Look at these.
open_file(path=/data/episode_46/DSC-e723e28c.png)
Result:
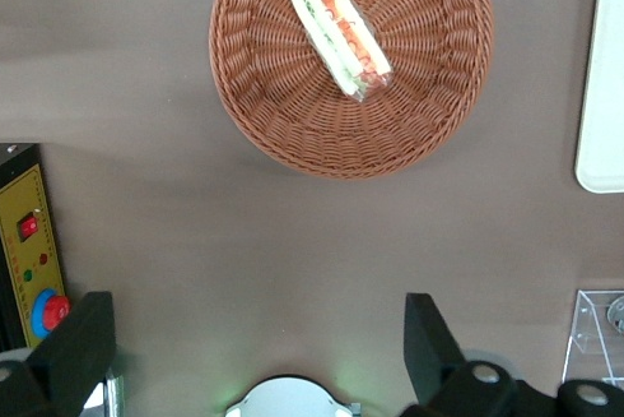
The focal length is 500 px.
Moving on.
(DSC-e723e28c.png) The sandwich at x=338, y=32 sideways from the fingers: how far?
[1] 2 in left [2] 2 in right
[2] 2 in right
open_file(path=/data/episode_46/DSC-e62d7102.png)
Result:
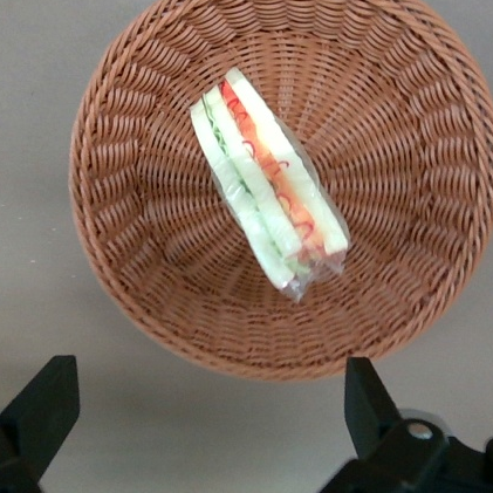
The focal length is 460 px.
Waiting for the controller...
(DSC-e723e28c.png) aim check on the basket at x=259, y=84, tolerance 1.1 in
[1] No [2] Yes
[1] No
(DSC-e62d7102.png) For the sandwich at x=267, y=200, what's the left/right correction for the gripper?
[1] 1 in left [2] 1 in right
[2] 1 in right
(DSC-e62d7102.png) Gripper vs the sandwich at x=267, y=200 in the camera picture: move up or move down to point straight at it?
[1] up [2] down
[1] up
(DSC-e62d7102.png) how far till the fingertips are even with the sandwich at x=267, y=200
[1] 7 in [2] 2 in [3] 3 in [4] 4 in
[4] 4 in
